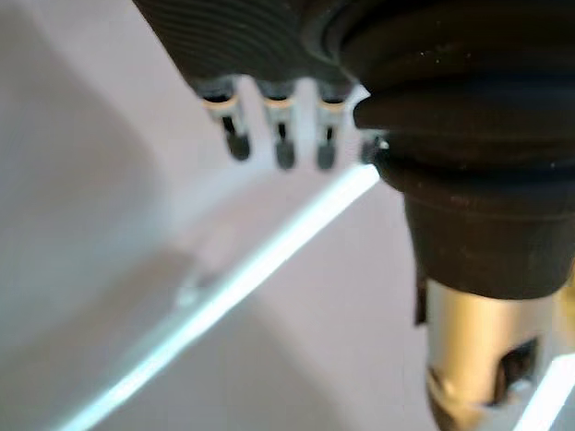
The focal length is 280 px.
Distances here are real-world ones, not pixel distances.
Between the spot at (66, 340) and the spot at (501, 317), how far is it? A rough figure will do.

571 mm

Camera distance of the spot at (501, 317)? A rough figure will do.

145 mm

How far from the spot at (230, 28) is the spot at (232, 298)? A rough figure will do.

483 mm

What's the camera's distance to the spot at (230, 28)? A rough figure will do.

160 mm

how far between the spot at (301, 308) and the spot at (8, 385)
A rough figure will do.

495 mm

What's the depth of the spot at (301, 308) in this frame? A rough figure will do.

610 mm

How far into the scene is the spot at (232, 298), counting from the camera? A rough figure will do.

551 mm

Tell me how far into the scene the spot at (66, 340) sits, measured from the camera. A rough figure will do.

442 mm

